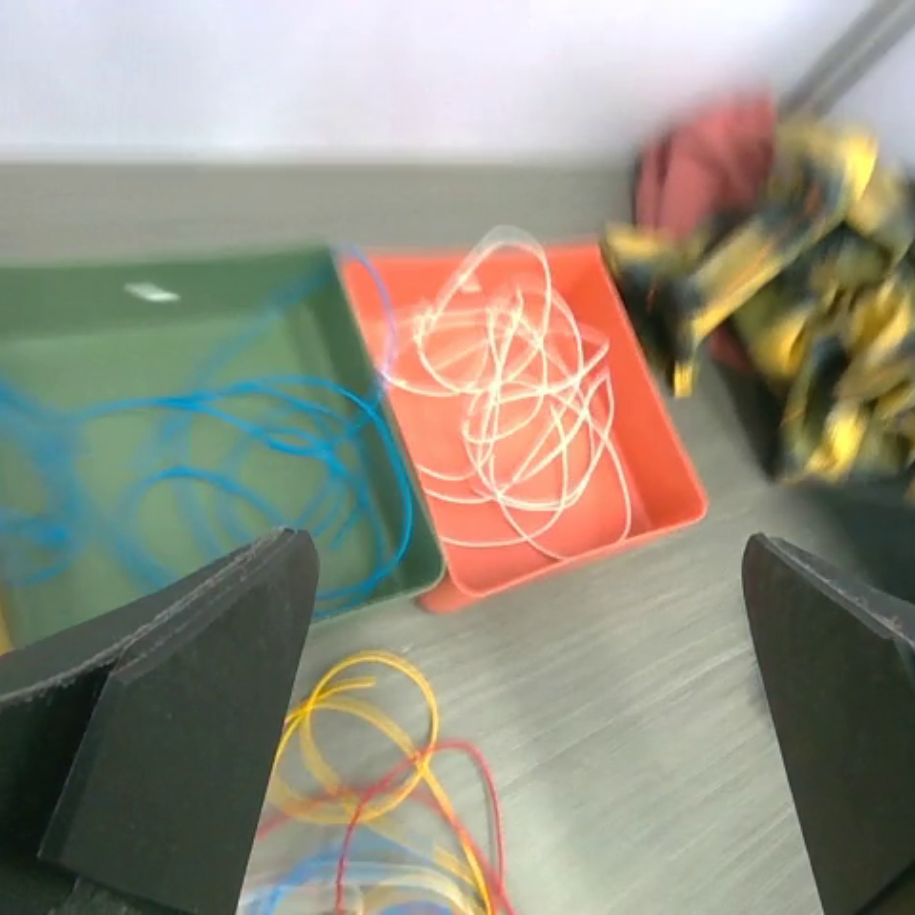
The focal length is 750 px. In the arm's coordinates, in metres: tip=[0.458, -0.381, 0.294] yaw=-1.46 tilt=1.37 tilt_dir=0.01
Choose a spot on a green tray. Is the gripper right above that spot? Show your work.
Green tray: pixel (79, 334)
Spot straight below the gripper: (276, 726)
Error right in the picture: about -0.131 m
Error up in the picture: about 0.187 m
Picture right, in the arm's axes = (cos(yaw), sin(yaw)) = (cos(-1.46), sin(-1.46)) = (0.111, -0.994)
Picture up, in the arm's axes = (-sin(yaw), cos(yaw)) = (0.994, 0.111)
Move = error right * picture right + error up * picture up = -0.131 * (0.111, -0.994) + 0.187 * (0.994, 0.111) = (0.171, 0.151) m
Goal = tip + move = (0.458, -0.381) + (0.171, 0.151) = (0.629, -0.230) m
Distance to move = sqrt(0.171^2 + 0.151^2) = 0.228 m
Lined up (within 0.02 m)? 0.228 >= 0.02, so no
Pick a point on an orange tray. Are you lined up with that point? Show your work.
Orange tray: pixel (668, 500)
Spot straight below the gripper: (276, 726)
Error right in the picture: about 0.222 m
Error up in the picture: about 0.151 m
Picture right, in the arm's axes = (cos(yaw), sin(yaw)) = (cos(-1.46), sin(-1.46)) = (0.111, -0.994)
Picture up, in the arm's axes = (-sin(yaw), cos(yaw)) = (0.994, 0.111)
Move = error right * picture right + error up * picture up = 0.222 * (0.111, -0.994) + 0.151 * (0.994, 0.111) = (0.175, -0.204) m
Goal = tip + move = (0.458, -0.381) + (0.175, -0.204) = (0.633, -0.585) m
Distance to move = sqrt(0.175^2 + (-0.204)^2) = 0.269 m
Lined up (within 0.02 m)? 0.269 >= 0.02, so no
